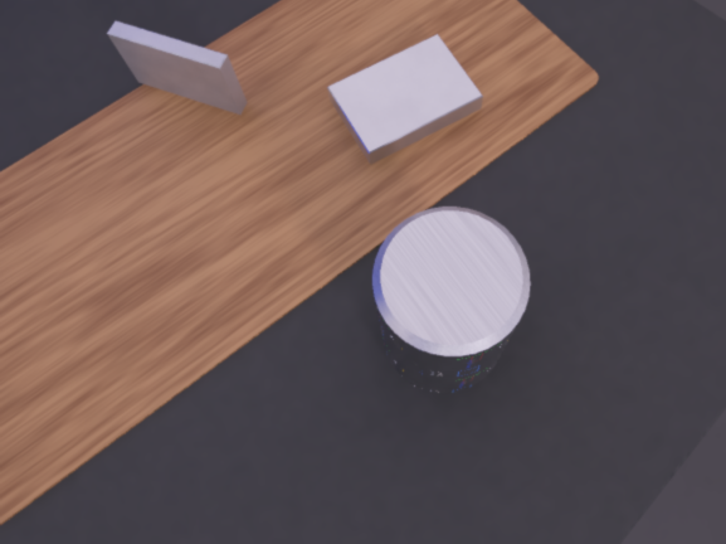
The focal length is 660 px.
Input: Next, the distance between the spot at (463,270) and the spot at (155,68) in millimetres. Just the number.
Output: 276
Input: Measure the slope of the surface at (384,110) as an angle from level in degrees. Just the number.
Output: 0
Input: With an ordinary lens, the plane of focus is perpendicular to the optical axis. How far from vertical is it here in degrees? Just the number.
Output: 70
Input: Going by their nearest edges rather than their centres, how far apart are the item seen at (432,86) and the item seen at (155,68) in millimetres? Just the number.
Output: 59
